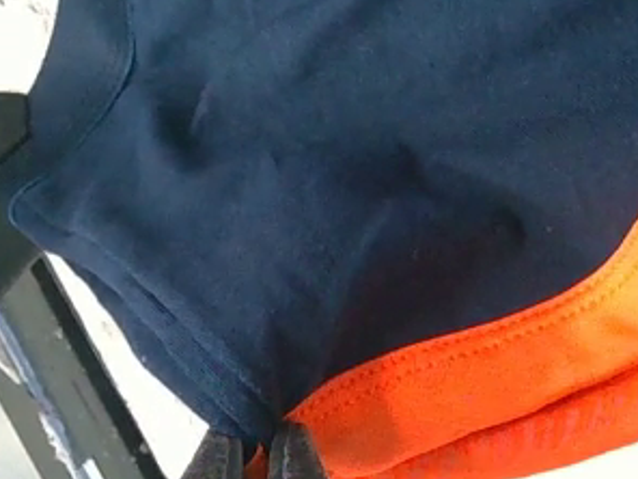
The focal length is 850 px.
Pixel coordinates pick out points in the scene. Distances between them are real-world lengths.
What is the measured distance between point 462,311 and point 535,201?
26mm

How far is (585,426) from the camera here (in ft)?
0.49

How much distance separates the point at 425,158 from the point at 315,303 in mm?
43

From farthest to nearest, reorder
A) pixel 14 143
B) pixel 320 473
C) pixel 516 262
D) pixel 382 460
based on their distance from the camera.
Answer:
pixel 14 143
pixel 516 262
pixel 382 460
pixel 320 473

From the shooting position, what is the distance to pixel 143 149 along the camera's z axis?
0.23 metres

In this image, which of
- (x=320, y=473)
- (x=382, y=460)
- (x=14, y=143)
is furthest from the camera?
(x=14, y=143)

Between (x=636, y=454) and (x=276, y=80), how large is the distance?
0.387ft

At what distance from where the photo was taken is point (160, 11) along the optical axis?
23.3cm

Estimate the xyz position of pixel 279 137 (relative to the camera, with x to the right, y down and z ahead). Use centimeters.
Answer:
(-1.0, -2.4, 20.7)

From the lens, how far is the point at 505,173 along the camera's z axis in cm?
17.4

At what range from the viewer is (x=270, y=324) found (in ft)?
0.52

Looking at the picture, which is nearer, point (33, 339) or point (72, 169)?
point (72, 169)

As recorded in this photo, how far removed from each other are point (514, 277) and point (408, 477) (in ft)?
0.15

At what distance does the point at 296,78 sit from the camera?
20.3 cm

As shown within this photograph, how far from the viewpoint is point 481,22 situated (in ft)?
0.55

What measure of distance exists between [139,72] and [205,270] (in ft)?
0.29

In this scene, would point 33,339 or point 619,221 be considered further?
point 33,339

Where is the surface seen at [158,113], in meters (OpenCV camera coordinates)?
(-0.043, -0.034, 0.232)

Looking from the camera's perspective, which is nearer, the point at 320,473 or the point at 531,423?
the point at 320,473

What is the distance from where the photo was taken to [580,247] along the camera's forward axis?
16.7cm

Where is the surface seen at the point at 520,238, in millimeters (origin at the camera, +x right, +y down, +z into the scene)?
(41, 0, 174)

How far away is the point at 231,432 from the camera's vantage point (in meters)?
0.13

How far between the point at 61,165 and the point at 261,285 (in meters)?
0.09
